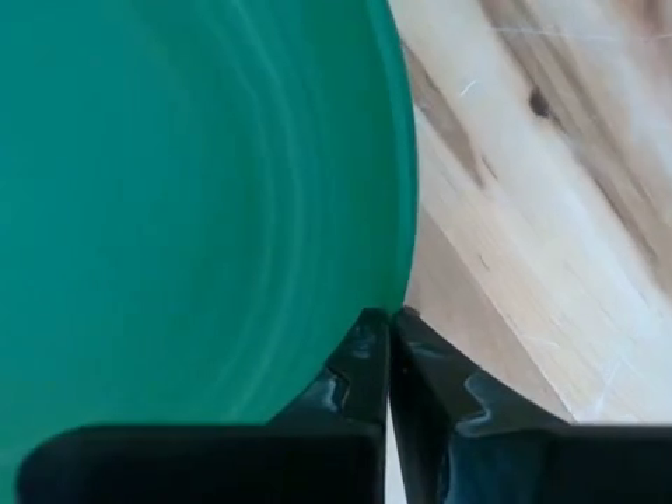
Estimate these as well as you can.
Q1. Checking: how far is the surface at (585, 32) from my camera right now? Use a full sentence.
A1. In camera coordinates, the surface at (585, 32) has a depth of 14.5 cm.

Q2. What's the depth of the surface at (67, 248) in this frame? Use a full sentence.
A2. Along the camera's viewing axis, the surface at (67, 248) is 14.6 cm out.

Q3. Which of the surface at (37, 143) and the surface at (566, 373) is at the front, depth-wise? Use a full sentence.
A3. Out of the surface at (37, 143) and the surface at (566, 373), closest to the camera is the surface at (37, 143).

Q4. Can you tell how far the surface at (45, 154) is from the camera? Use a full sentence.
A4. The photo places the surface at (45, 154) at a depth of 14.1 cm.

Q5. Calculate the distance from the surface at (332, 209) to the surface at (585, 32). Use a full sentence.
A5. The straight-line distance between the surface at (332, 209) and the surface at (585, 32) is 10.1 cm.

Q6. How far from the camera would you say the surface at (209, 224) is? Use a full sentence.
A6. Along the camera's viewing axis, the surface at (209, 224) is 14.5 cm out.

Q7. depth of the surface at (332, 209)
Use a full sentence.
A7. The camera's distance to the surface at (332, 209) comes out to 13.8 cm.

